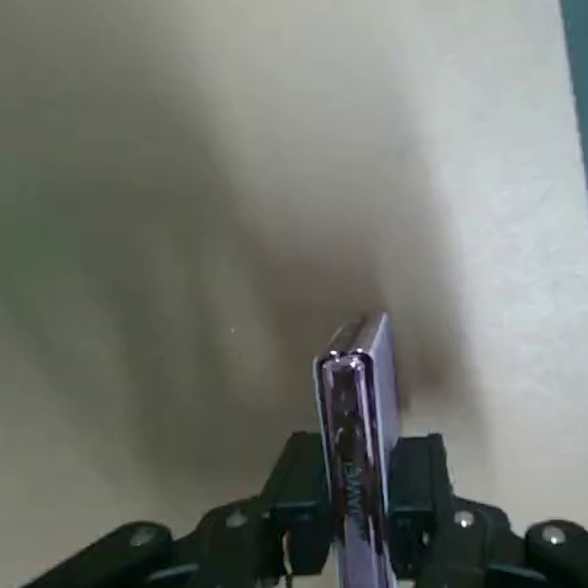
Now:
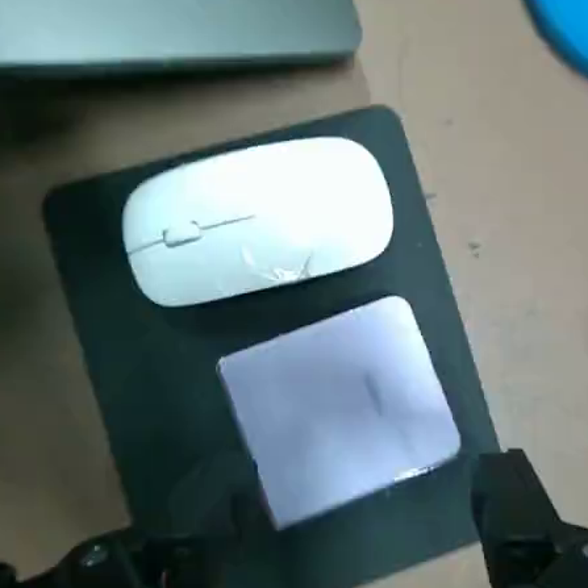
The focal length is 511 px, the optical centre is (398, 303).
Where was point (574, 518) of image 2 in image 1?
out of view
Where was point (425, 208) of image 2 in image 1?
out of view
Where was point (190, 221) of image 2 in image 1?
out of view
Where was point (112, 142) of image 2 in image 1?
out of view
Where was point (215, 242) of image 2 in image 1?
out of view
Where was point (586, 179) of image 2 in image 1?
out of view
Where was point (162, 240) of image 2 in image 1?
out of view
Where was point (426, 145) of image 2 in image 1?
out of view
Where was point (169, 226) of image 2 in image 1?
out of view
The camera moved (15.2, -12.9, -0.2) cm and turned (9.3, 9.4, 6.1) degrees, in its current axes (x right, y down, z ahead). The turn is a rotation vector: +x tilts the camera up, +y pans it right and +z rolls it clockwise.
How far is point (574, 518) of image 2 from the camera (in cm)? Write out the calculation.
In image 1: out of view, so can't triangulate
Estimated depth: about 24.3 cm
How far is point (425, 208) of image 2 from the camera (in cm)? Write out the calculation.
In image 1: out of view, so can't triangulate
Estimated depth: about 23.9 cm
